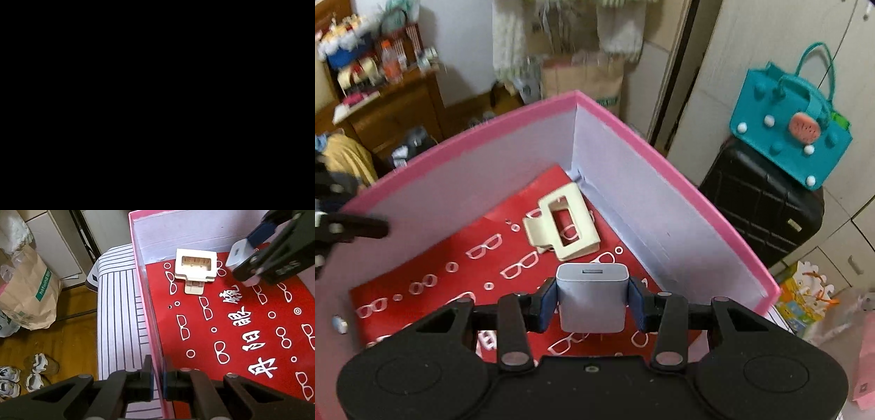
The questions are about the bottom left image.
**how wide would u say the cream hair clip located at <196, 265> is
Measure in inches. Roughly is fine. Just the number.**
2

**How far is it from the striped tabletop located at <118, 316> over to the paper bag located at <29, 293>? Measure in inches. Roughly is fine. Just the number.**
29

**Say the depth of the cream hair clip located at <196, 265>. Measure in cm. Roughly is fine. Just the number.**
26

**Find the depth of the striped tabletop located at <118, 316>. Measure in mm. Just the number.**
287

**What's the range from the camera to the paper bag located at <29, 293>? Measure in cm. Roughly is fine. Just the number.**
83

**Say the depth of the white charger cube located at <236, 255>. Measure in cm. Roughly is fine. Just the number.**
23

